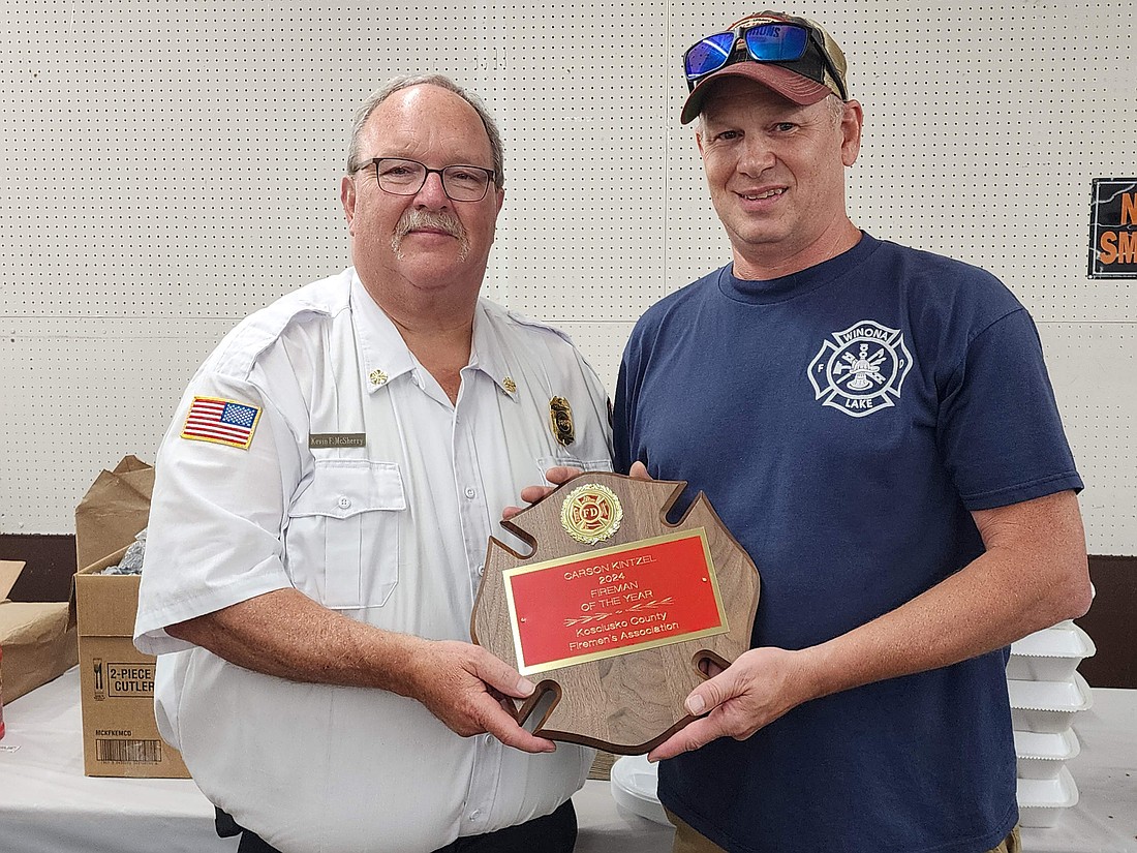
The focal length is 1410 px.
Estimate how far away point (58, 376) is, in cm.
233.1
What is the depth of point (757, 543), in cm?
137.8
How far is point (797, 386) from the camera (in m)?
1.388
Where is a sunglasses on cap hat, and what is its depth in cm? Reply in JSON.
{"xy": [769, 52], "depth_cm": 140.0}
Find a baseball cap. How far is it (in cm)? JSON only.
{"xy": [776, 72], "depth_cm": 139.6}
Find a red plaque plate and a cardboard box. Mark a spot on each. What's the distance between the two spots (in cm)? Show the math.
Red plaque plate: pixel (614, 601), depth ≈ 135.0 cm
Cardboard box: pixel (117, 680), depth ≈ 175.6 cm
Offset across the image ≈ 62.3 cm
Depth offset = 175.6 − 135.0 = 40.6 cm
Distance = √(offset across the image² + depth offset²) = √(62.3² + 40.6²) = 74.4 cm
